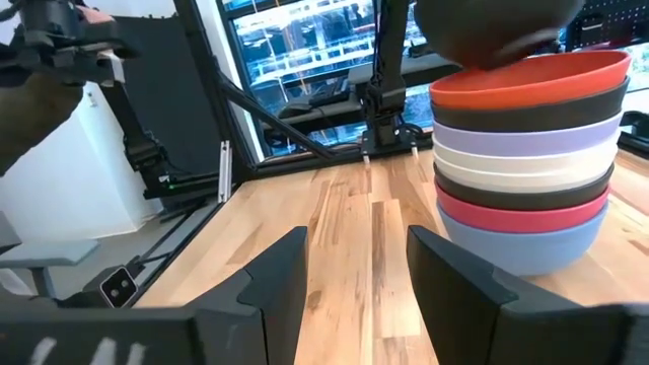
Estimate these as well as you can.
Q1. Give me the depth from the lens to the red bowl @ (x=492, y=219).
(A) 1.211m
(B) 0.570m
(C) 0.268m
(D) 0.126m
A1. C

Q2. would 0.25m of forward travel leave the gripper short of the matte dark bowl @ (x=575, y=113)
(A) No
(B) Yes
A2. A

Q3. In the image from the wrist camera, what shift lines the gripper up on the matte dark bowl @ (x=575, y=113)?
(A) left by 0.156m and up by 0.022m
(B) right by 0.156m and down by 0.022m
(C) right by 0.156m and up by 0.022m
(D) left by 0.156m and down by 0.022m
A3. C

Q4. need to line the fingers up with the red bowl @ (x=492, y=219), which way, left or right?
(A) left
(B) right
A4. B

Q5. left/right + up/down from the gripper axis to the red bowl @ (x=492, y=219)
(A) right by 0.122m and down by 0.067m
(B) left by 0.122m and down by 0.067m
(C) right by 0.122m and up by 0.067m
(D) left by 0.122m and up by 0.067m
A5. A

